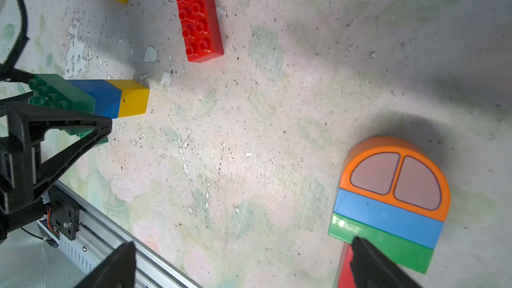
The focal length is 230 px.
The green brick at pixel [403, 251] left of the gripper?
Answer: no
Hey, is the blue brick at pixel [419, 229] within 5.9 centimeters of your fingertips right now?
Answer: no
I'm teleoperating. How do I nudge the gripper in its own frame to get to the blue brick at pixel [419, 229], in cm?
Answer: right: 11.9 centimeters / down: 4.0 centimeters / forward: 4.4 centimeters
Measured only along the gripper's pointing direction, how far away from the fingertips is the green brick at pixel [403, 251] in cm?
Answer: 4.1 centimeters
